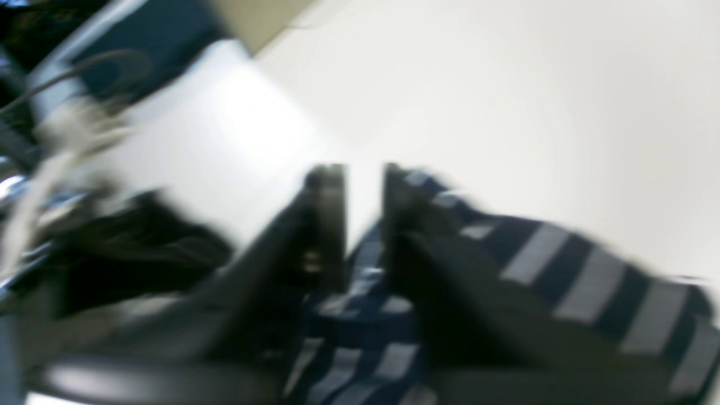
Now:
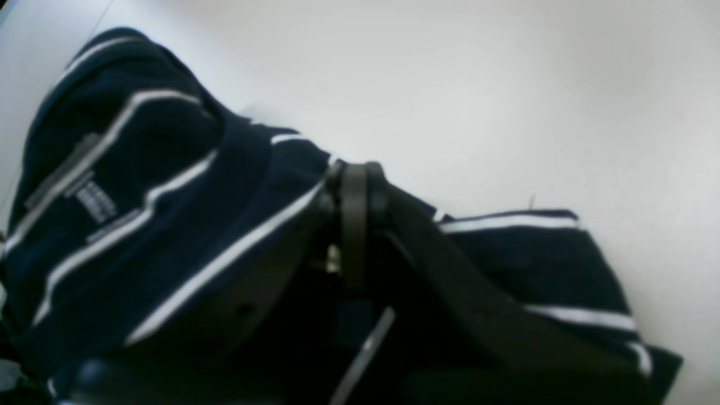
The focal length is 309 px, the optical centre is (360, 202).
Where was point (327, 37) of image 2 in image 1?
[469, 196]
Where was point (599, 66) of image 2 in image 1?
[643, 240]
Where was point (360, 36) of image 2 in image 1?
[492, 199]
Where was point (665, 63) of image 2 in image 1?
[680, 244]
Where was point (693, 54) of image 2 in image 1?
[695, 241]
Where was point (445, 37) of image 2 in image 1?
[548, 209]
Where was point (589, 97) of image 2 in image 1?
[640, 256]
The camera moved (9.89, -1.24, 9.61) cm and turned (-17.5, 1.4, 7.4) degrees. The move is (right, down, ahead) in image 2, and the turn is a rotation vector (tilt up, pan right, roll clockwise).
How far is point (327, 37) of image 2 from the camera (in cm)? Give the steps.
In image 1: (469, 196)
Lens distortion: small
Without the rotation = (469, 196) rotated by (17.5, -1.4, -7.4) degrees = (459, 84)
Shift in x = 459 - 327 = 132 px
Pixels from centre = 459 - 360 = 99 px
Depth = (focal length * move right - pixels from centre * move ahead) / shift = (309 * 9.89 - 99 * 9.61) / 132 = (3056.01 - 951.39) / 132 = 2104.62 / 132 = 15.9 cm
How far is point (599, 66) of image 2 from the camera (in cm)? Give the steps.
In image 1: (643, 240)
Lens distortion: small
Without the rotation = (643, 240) rotated by (17.5, -1.4, -7.4) degrees = (633, 108)
Shift in y = 108 - 66 = 42 px
Pixels from centre = 108 - 202 = -94 px
Depth = (focal length * move down - pixels from centre * move ahead) / shift = (309 * (-1.24) - (-94) * 9.61) / 42 = (-383.16 - (-903.34)) / 42 = 520.18 / 42 = 12.4 cm
